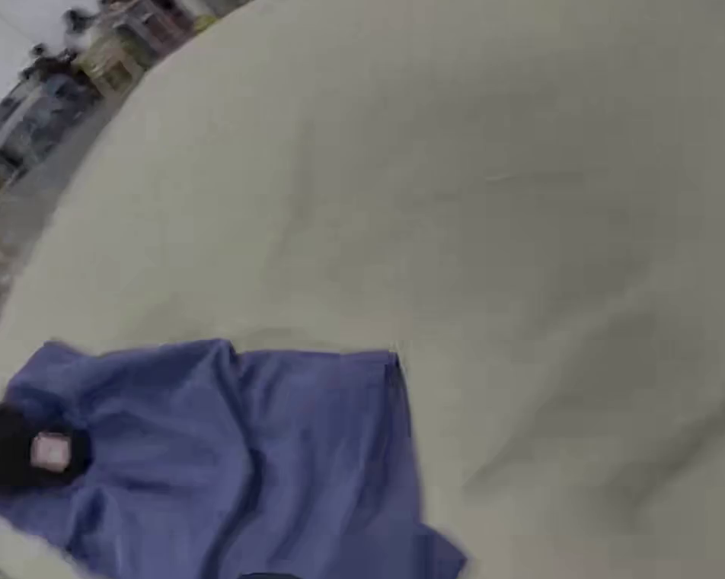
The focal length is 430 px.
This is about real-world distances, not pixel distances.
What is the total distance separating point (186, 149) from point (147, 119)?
40.6 centimetres

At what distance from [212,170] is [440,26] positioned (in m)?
0.348

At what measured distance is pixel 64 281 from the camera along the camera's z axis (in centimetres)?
64.4

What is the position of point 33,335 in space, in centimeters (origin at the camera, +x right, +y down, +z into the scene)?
(-57.5, 5.4, 61.0)

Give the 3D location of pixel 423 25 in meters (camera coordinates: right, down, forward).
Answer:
(0.093, -0.346, 0.511)

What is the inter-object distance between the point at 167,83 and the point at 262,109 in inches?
27.22

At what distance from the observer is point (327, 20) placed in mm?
687

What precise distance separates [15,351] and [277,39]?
2.542 ft

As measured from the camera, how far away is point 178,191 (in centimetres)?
56.1

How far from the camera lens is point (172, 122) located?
0.785 metres

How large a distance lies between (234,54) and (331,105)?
1.716 ft

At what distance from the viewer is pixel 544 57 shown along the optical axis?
37.3 centimetres

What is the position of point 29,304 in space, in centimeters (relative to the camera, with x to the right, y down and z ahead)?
(-66.5, -0.2, 70.1)

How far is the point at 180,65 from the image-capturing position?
110.0 centimetres

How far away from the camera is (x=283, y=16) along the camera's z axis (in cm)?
84.7

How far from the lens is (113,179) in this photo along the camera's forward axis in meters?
0.788

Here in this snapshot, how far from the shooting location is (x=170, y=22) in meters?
4.338
